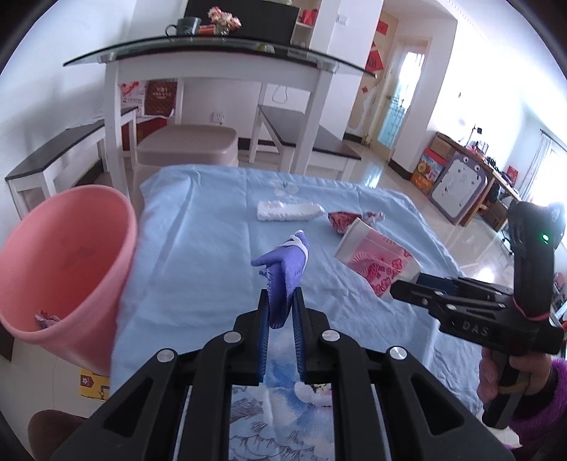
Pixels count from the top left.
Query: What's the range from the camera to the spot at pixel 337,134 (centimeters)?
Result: 183 cm
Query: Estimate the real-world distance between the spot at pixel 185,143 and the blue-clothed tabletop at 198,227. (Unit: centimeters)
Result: 36 cm
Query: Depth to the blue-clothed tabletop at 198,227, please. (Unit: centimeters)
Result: 26 cm
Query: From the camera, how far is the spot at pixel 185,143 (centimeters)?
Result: 49 cm
